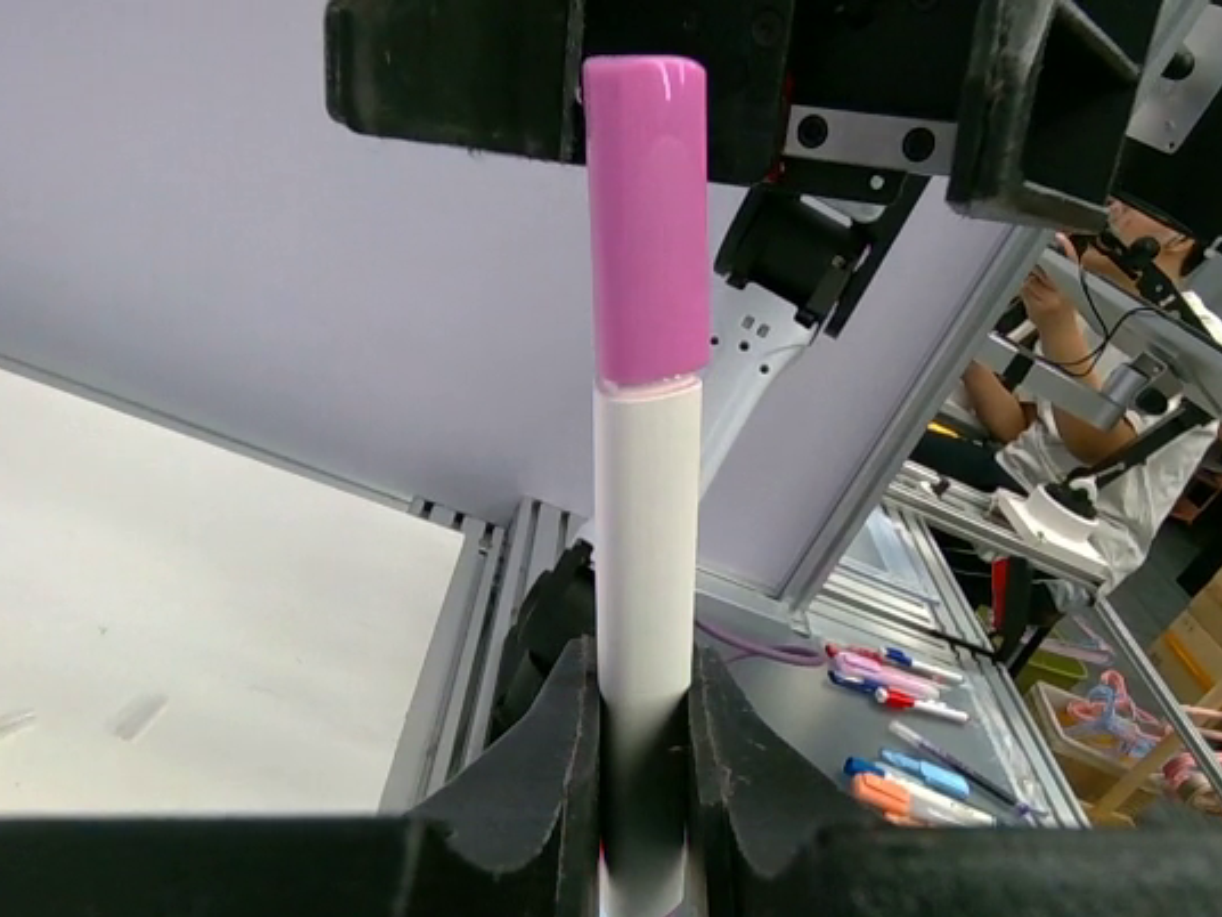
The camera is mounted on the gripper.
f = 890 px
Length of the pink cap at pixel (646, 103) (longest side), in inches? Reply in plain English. Judging from the image, the pink cap at pixel (646, 103) is about 1.2 inches long.
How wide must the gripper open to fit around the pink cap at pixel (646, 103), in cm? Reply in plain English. The pink cap at pixel (646, 103) has a width of 1.2 centimeters.
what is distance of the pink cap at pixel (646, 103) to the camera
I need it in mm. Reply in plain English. The pink cap at pixel (646, 103) lies at roughly 81 millimeters from the camera.
